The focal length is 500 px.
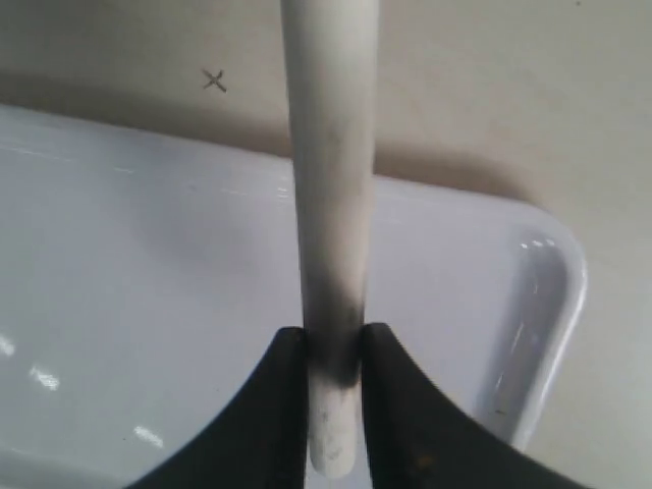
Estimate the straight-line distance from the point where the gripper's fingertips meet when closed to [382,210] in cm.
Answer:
7.6

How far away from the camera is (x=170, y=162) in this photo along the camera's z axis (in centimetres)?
18.6

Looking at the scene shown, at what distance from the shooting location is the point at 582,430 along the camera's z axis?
208 mm

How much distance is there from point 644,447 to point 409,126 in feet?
0.544

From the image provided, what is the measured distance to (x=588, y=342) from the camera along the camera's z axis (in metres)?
0.193

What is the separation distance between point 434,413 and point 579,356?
14.4cm

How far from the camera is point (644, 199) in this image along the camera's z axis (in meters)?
0.171

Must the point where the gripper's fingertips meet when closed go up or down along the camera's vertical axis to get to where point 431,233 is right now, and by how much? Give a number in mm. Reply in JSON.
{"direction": "up", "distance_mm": 31}

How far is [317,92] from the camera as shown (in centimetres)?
7.7

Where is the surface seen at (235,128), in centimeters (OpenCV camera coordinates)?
(-3.2, -3.5, 17.9)

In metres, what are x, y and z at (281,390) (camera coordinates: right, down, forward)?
(-0.007, 0.028, 0.087)

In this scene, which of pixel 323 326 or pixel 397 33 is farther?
pixel 397 33

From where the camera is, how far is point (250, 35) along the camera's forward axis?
167 mm

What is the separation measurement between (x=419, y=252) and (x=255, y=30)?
97 millimetres

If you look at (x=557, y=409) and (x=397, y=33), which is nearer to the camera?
(x=397, y=33)

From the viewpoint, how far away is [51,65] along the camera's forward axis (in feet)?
0.589

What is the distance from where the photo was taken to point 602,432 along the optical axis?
0.207 m

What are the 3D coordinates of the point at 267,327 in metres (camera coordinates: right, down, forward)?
(-0.024, 0.042, 0.208)

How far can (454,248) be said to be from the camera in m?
0.185

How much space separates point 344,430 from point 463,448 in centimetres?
6.6

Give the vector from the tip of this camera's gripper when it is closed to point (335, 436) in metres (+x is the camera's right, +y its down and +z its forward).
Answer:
(0.001, 0.020, 0.010)

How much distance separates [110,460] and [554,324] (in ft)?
0.701

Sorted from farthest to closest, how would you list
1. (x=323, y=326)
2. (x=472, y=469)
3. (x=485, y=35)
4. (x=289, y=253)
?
(x=289, y=253) > (x=485, y=35) > (x=323, y=326) > (x=472, y=469)

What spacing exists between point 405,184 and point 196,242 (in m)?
0.085

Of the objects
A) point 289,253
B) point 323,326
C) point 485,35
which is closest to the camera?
point 323,326

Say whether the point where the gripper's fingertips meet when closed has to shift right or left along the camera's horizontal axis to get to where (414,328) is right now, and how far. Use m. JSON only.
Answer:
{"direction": "right", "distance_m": 0.034}
